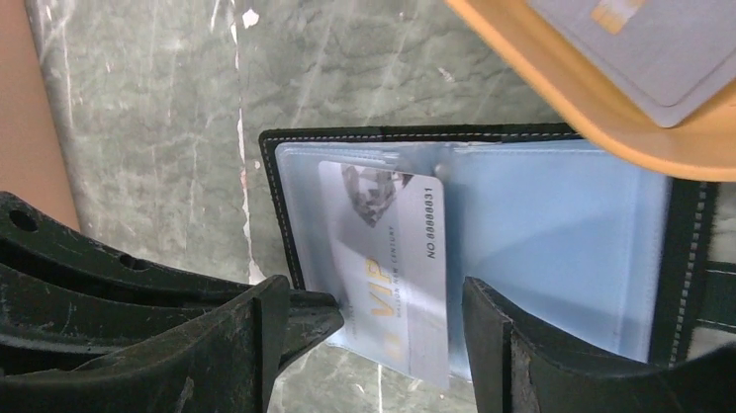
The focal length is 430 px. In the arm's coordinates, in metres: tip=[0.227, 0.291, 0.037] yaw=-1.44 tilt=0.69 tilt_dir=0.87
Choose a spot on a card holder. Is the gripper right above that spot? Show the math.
Card holder: at (557, 211)
Going straight down, the gripper lands at: (395, 272)
Offset right in the image ~ 0.053 m
Offset up in the image ~ 0.030 m
Image right, in the arm's axes = (cos(yaw), sin(yaw)) = (cos(-1.44), sin(-1.44)) = (0.130, -0.991)
Image up, in the arm's axes = (-sin(yaw), cos(yaw)) = (0.991, 0.130)
Move = offset right * image right + offset up * image up = 0.053 * (0.130, -0.991) + 0.030 * (0.991, 0.130) = (0.037, -0.049) m
New position = tip + move = (0.227, 0.291) + (0.037, -0.049) = (0.264, 0.242) m
Distance to move = sqrt(0.037**2 + (-0.049)**2) = 0.061 m
Lined up (within 0.02 m)? 0.061 >= 0.02, so no
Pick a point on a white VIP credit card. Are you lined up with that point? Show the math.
White VIP credit card: at (382, 203)
Going straight down, the gripper lands at: (395, 272)
Offset right in the image ~ -0.004 m
Offset up in the image ~ 0.027 m
Image right, in the arm's axes = (cos(yaw), sin(yaw)) = (cos(-1.44), sin(-1.44)) = (0.130, -0.991)
Image up, in the arm's axes = (-sin(yaw), cos(yaw)) = (0.991, 0.130)
Move = offset right * image right + offset up * image up = -0.004 * (0.130, -0.991) + 0.027 * (0.991, 0.130) = (0.026, 0.007) m
New position = tip + move = (0.227, 0.291) + (0.026, 0.007) = (0.253, 0.298) m
Distance to move = sqrt(0.026**2 + 0.007**2) = 0.027 m
Lined up (within 0.02 m)? 0.027 >= 0.02, so no
